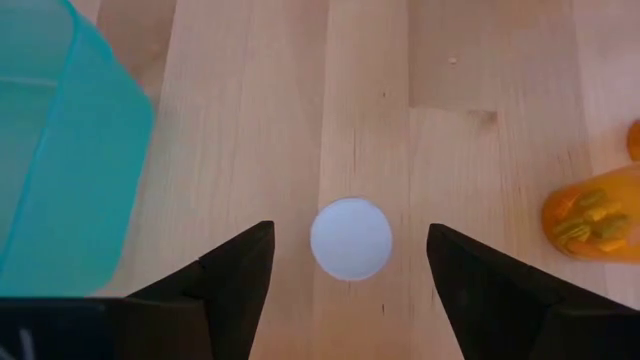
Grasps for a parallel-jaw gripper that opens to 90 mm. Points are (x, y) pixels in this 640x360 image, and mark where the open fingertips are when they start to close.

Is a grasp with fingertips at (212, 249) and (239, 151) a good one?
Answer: No

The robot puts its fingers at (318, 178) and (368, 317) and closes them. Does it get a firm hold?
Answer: Yes

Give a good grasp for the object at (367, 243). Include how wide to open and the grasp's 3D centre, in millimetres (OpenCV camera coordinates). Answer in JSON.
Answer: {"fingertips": [[307, 200], [389, 287]], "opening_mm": 48, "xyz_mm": [10, 24, 133]}

